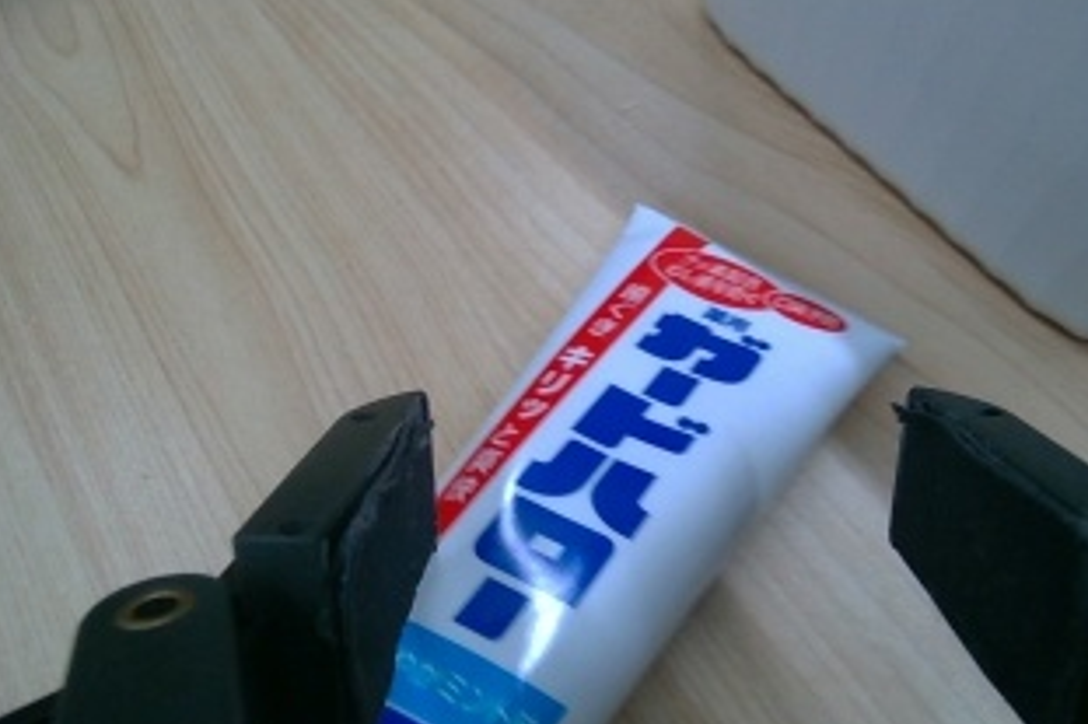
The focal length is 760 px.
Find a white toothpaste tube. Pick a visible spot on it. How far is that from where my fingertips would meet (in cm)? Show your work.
Where the fingertips would meet: pixel (660, 443), depth ≈ 11.2 cm
White toothpaste tube: pixel (690, 379), depth ≈ 13.1 cm
Forward = object depth − fingertip depth = 13.1 − 11.2 = 1.9 cm
Right of the fingertips ≈ 0.7 cm
Down from the fingertips ≈ -1.0 cm
Distance = √(forward² + right² + down²) = √(1.9² + 0.7² + (-1.0)²) = 2.3 cm
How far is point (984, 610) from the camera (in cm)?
8.1
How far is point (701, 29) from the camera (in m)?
0.203
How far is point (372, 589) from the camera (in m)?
0.072
